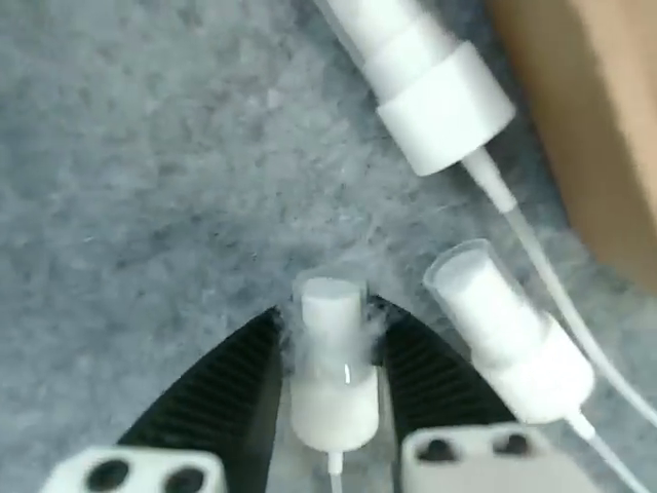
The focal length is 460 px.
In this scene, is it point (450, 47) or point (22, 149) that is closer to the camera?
point (450, 47)

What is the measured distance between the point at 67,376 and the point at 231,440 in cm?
7.5

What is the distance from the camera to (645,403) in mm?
124

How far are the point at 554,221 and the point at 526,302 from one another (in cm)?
2.1

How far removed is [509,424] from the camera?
83mm

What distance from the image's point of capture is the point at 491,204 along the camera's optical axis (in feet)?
0.355

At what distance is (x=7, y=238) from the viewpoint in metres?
0.119

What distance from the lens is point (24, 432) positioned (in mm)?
142

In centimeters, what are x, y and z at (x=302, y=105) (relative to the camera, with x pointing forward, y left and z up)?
(10.3, 0.6, 3.1)

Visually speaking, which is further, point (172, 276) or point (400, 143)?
point (172, 276)

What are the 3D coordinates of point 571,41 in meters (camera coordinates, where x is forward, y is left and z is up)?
(0.068, -0.036, 0.030)

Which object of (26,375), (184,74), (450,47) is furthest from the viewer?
(26,375)

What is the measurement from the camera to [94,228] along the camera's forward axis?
0.117 metres

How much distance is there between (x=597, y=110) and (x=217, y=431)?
8.4 cm

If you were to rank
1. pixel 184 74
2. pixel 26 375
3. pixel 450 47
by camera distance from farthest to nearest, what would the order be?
pixel 26 375 > pixel 184 74 > pixel 450 47

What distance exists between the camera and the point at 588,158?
0.270ft

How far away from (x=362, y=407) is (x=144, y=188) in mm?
76

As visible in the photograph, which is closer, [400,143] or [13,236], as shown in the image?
[400,143]

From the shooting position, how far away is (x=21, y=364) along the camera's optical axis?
0.133 metres

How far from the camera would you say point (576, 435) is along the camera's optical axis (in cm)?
12.9

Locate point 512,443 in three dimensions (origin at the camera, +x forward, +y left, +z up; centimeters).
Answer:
(7.9, -3.1, -3.3)

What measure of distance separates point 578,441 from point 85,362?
14.0 centimetres

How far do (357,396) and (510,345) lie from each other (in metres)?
0.038
